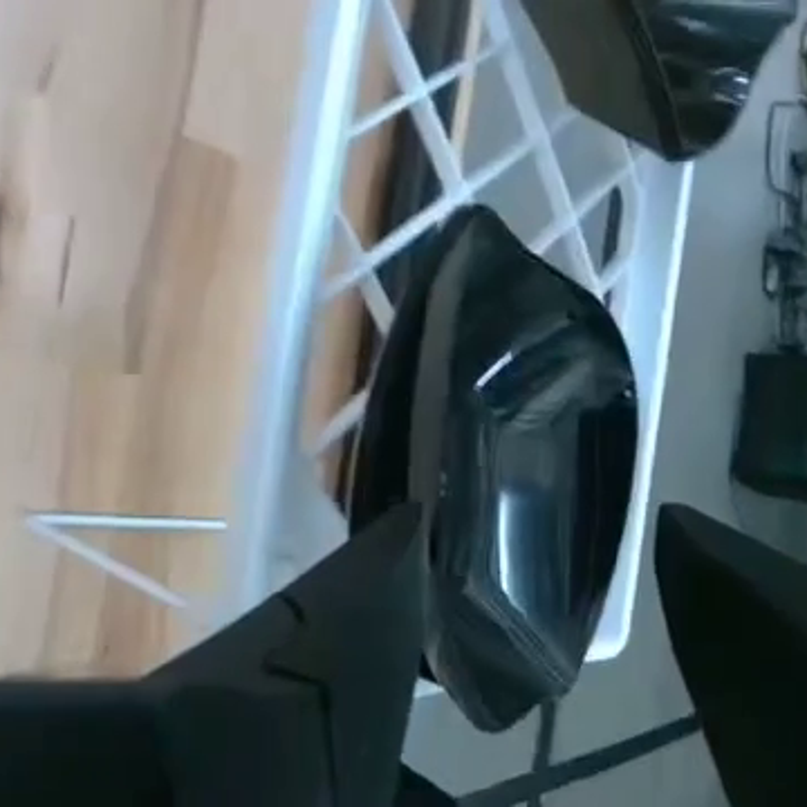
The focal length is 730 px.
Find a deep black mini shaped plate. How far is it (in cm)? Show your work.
Location: (501, 422)
Opposite edges: (441, 684), (546, 264)
Size in pixels = sqrt((546 - 441)**2 + (684 - 264)**2) = 433 px
True size ~ 8.6 cm
Distance = focal length * true size / size in pixels = 730 * 8.6 / 433 = 14.5 cm
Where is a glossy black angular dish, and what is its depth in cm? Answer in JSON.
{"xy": [655, 57], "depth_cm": 16.0}
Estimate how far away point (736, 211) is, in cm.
261.1
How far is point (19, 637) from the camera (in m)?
0.244
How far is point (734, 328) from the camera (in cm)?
264.8
